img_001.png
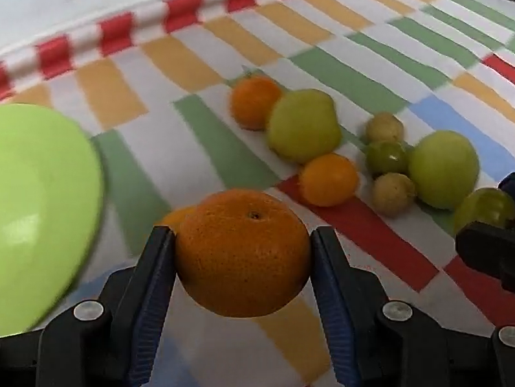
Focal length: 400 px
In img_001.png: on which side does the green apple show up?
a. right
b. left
a

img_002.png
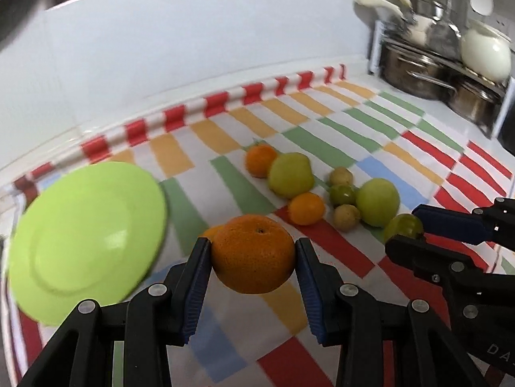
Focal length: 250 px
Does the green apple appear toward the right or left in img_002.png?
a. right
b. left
a

